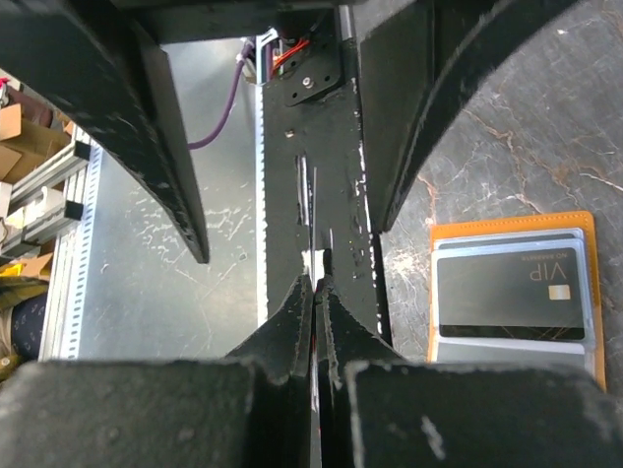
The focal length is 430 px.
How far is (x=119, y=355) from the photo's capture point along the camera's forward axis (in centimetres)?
52.5

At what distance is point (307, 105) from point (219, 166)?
130 millimetres

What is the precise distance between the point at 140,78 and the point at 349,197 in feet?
0.946

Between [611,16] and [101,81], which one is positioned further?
[611,16]

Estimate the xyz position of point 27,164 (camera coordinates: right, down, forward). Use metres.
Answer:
(-1.655, -0.407, 2.491)

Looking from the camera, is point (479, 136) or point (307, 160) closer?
point (479, 136)

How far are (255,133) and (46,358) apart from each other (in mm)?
472

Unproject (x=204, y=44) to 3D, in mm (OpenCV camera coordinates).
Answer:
(-145, -256, 576)

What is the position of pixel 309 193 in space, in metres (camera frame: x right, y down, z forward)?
(-0.002, -0.038, 0.400)

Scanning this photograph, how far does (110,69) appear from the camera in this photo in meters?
0.082

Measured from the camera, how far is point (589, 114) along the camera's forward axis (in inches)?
10.71

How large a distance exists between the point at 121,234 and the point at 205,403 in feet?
2.009

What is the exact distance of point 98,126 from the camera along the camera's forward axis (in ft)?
0.323

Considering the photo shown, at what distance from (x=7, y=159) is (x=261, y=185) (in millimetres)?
2614

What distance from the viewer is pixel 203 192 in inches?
19.71

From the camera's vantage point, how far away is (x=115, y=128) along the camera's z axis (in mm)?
101

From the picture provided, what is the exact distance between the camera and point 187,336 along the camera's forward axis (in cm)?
45.6

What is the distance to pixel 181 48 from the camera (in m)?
0.616

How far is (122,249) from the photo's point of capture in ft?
1.903

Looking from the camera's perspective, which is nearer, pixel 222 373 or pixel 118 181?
pixel 222 373

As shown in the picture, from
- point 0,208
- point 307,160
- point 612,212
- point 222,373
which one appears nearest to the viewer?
point 222,373

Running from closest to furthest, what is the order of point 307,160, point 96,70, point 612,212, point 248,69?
point 96,70 → point 612,212 → point 307,160 → point 248,69

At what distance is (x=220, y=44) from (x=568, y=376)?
23.38 inches
